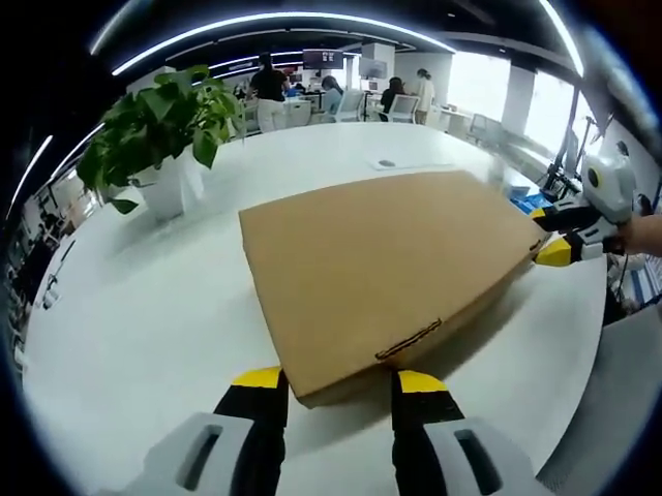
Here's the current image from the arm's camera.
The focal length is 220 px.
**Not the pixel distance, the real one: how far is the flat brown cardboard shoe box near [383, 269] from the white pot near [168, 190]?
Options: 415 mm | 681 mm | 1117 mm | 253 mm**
415 mm

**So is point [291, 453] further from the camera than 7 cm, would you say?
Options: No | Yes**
Yes

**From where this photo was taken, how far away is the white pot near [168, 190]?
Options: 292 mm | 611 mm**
292 mm

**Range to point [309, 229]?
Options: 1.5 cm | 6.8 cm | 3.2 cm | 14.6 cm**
14.6 cm

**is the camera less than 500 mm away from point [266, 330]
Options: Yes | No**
Yes

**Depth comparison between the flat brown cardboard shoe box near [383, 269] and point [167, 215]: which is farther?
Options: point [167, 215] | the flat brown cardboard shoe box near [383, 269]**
point [167, 215]

